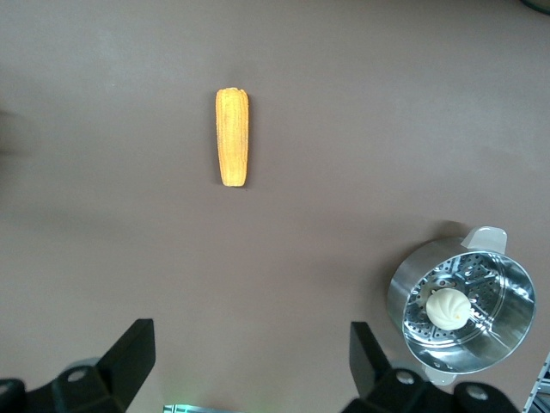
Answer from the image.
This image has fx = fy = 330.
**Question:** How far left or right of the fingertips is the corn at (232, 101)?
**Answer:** Left by 0.054 meters.

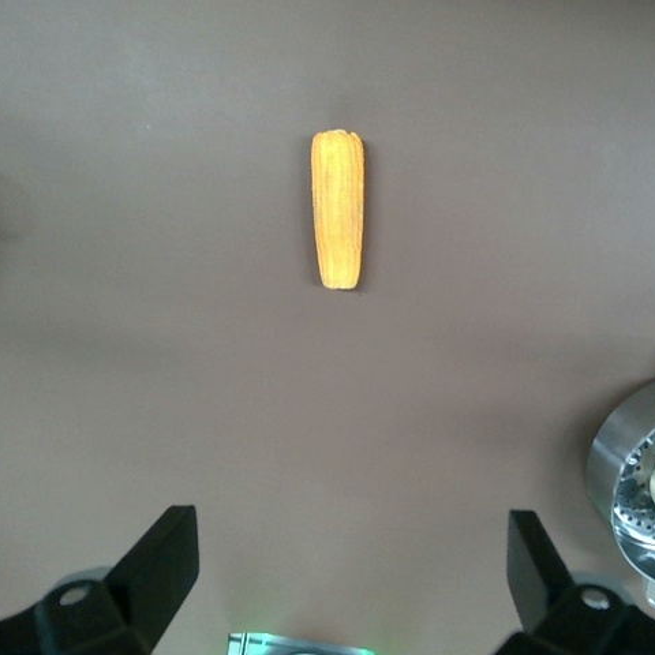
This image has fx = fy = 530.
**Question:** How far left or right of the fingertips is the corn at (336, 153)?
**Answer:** Left by 0.039 meters.

